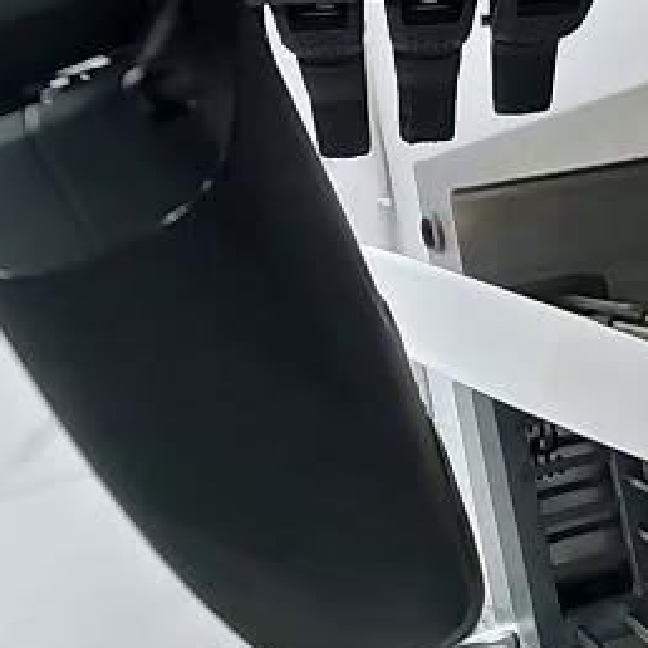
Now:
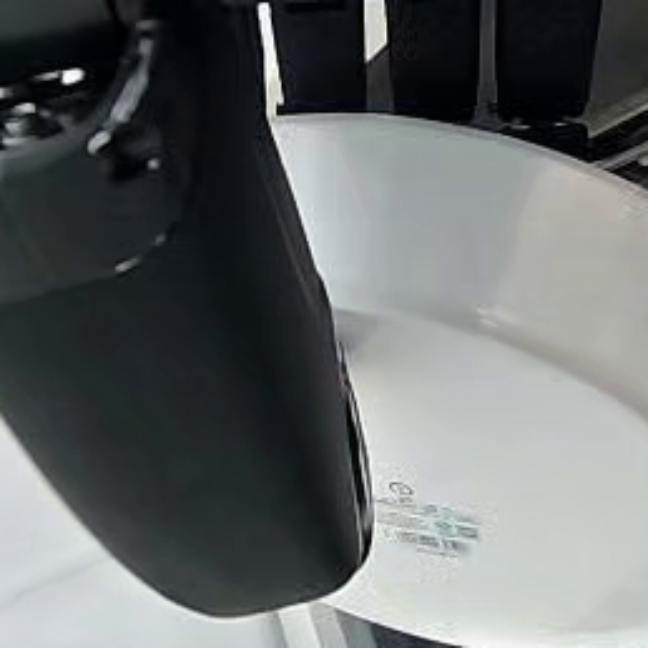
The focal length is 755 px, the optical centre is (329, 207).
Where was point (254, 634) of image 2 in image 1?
hidden
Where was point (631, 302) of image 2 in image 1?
out of view
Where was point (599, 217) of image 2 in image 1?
out of view
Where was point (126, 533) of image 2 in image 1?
on the gripper
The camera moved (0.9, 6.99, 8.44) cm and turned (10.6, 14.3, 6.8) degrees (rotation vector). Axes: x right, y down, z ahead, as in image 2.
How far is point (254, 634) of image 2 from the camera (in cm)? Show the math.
Same point in image 1: hidden, so can't triangulate
Depth by eye: about 43.9 cm
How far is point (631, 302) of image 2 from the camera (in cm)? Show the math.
Same point in image 1: out of view, so can't triangulate
Depth by eye: about 12.7 cm
